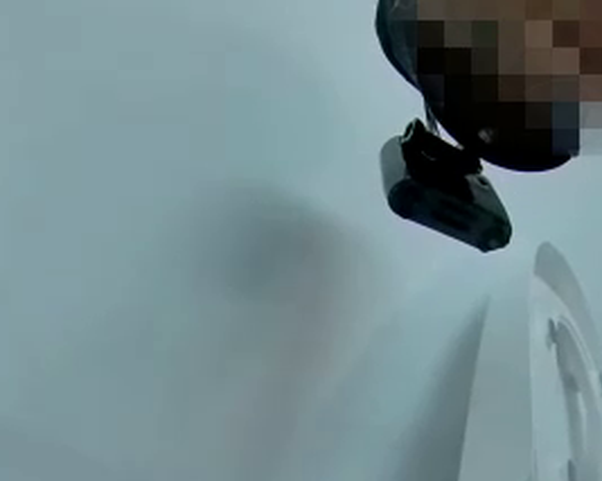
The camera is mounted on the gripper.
(1) Tell me which of pixel (528,245) and pixel (530,339) is more distant from the lens.
Solution: pixel (528,245)
(2) Tell me which of pixel (244,287) and pixel (68,315) is more distant from the lens.
Solution: pixel (244,287)
(3) Tell me which of pixel (587,394) and pixel (167,391) is more distant from the lens.
Solution: pixel (587,394)
(4) Pixel (120,439) is less than 5 inches from camera, true?
Solution: No.
(5) How far apart, point to point, are pixel (528,245) and pixel (244,287)? (Unit: inches) Digits only.
Solution: 19.3
